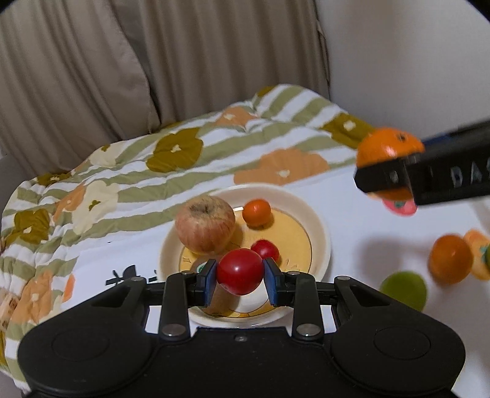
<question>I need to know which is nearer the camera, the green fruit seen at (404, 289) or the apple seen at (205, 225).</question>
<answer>Of the green fruit seen at (404, 289) and the apple seen at (205, 225), nearest the camera position is the green fruit.</answer>
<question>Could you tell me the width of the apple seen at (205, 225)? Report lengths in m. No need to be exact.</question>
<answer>In reality, the apple seen at (205, 225) is 0.07m wide.</answer>
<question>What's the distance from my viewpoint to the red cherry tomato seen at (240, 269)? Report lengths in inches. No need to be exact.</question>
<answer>From the lens, the red cherry tomato seen at (240, 269) is about 5in away.</answer>
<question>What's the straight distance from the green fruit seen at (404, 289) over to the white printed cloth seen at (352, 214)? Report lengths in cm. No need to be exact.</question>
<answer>The distance separating the green fruit seen at (404, 289) and the white printed cloth seen at (352, 214) is roughly 15cm.</answer>
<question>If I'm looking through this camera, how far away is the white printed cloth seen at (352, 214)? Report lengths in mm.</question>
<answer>The white printed cloth seen at (352, 214) is at a depth of 282mm.</answer>
